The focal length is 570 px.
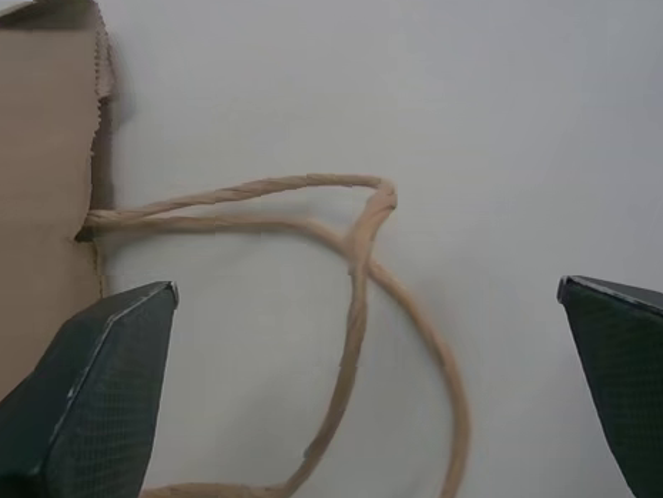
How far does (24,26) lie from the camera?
18.2 centimetres

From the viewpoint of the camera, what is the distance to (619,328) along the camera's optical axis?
3.34 inches

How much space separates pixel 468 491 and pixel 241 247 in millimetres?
78

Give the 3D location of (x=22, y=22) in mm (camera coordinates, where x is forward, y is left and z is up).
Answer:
(183, 103, 76)

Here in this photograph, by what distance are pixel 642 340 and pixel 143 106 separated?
15.0 centimetres

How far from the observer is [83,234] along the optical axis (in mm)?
144

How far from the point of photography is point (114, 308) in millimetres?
78

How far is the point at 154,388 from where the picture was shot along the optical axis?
86 mm

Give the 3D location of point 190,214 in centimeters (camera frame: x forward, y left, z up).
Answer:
(15.1, 3.8, 0.9)

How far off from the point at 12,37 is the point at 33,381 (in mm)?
161

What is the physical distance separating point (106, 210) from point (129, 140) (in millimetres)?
27

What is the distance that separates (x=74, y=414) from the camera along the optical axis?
2.36 inches

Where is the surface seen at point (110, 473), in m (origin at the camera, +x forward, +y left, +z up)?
(0.067, 0.027, -0.027)

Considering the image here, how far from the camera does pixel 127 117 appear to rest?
0.171 m

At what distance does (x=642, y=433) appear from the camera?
8.0cm

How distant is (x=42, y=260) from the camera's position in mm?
137

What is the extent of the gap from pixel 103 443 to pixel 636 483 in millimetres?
73
